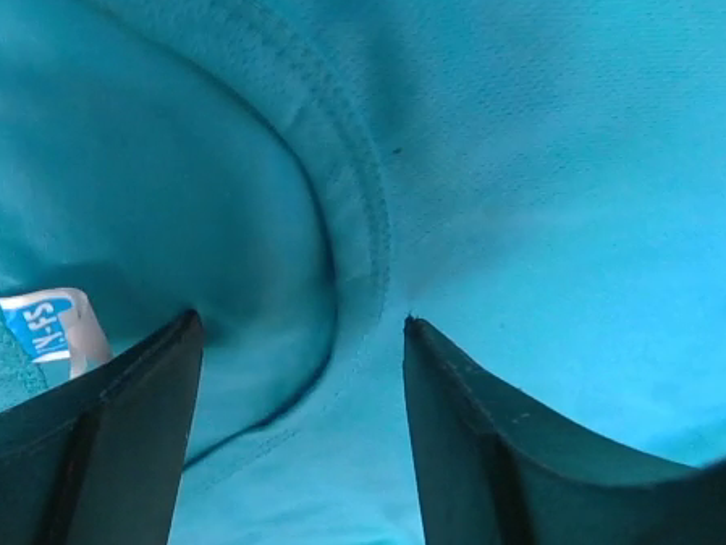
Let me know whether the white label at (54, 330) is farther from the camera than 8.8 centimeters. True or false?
True

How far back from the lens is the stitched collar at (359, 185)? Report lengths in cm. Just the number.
12.8

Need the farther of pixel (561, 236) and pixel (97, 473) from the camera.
pixel (561, 236)

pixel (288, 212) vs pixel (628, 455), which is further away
pixel (288, 212)

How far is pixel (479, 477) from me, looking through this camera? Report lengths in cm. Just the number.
7.7

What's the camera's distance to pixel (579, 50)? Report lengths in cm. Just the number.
12.1

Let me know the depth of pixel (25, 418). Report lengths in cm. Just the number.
8.3

